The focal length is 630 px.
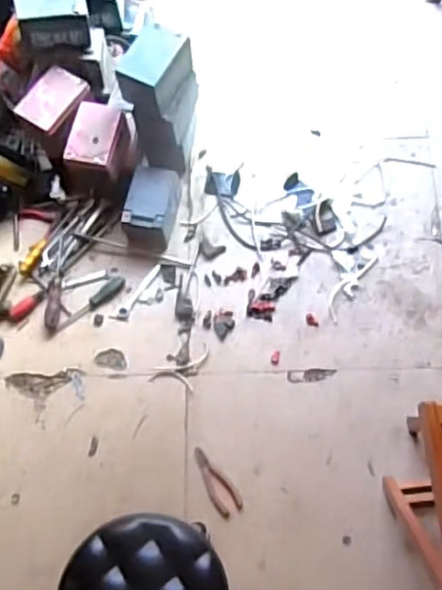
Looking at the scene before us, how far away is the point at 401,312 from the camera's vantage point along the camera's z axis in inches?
56.48

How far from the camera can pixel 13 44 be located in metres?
1.538

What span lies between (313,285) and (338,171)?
0.313 m

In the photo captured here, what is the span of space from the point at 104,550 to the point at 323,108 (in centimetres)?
116.6

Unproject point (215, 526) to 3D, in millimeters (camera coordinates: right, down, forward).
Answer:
(-9, 474, 1269)

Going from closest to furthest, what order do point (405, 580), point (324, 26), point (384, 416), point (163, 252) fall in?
1. point (405, 580)
2. point (384, 416)
3. point (163, 252)
4. point (324, 26)

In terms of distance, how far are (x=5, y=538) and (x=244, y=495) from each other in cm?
49.5

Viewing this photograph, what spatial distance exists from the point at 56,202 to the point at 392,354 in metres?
0.867

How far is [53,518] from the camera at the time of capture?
4.257 feet

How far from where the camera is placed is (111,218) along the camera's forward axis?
1522 mm

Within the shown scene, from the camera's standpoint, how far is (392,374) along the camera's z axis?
1.375 meters

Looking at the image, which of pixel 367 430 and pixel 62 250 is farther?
pixel 62 250

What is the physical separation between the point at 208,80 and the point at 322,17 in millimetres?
380

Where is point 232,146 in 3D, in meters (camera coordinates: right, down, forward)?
(0.031, -0.363, 1.601)

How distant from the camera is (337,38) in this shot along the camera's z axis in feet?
5.694

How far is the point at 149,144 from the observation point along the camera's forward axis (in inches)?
60.38

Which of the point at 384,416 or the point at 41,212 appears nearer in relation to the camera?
the point at 384,416

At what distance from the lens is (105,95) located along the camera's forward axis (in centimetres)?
160.7

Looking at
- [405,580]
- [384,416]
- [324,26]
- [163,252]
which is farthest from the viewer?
[324,26]

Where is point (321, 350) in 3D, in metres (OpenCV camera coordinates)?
(0.226, 0.128, 1.406)

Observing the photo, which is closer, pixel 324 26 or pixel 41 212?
pixel 41 212

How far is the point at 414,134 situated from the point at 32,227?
966mm

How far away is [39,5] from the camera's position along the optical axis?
57.05 inches
